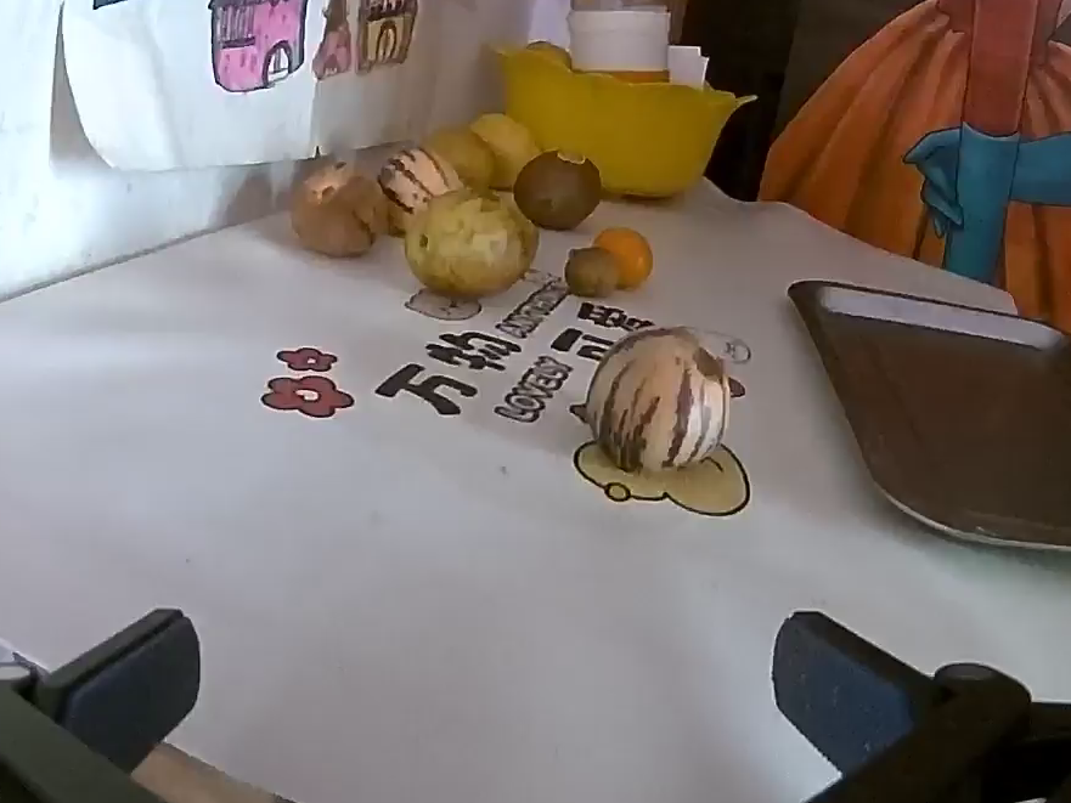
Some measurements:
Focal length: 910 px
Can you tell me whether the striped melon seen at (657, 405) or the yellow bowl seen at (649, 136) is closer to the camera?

striped melon

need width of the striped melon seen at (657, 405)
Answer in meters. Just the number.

0.047

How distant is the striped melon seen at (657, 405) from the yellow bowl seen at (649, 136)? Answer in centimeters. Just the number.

42.7

